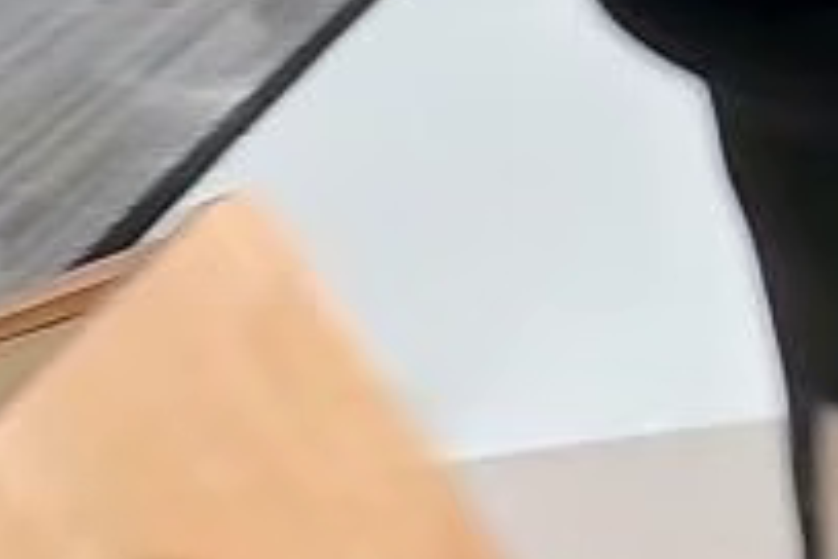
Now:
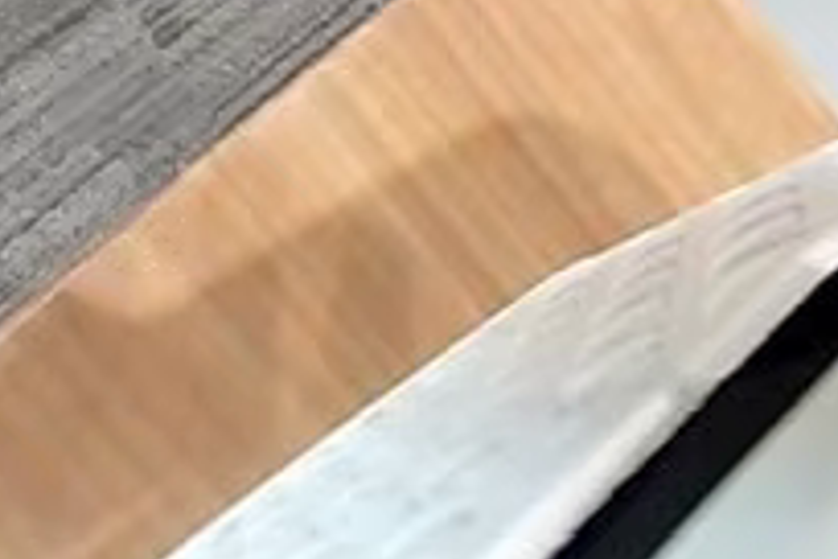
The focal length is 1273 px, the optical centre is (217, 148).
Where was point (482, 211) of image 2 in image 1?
[152, 463]
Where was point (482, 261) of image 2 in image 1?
[148, 502]
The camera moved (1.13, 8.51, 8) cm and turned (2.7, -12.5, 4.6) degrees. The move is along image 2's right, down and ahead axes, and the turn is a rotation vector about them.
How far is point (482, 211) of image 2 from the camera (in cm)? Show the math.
Same point in image 1: (152, 463)
Lens distortion: small
Corrected for the turn = (152, 463) rotated by (-2.7, 12.5, -4.6) degrees = (461, 526)
Disparity in y = 526 - 211 = 315 px
Pixels from centre = 526 - 148 = 378 px
Depth = (focal length × move down - pixels from centre × move ahead) / disparity = (1273 × 8.51 - 378 × 8) / 315 = (10833.23 - 3024) / 315 = 7809.23 / 315 = 24.8 cm
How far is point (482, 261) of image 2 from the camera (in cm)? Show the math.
Same point in image 1: (148, 502)
Lens distortion: small
Corrected for the turn = (148, 502) rotated by (-2.7, 12.5, -4.6) degrees = (461, 567)
Disparity in y = 567 - 261 = 306 px
Pixels from centre = 567 - 148 = 419 px
Depth = (focal length × move down - pixels from centre × move ahead) / disparity = (1273 × 8.51 - 419 × 8) / 306 = (10833.23 - 3352) / 306 = 7481.23 / 306 = 24.4 cm
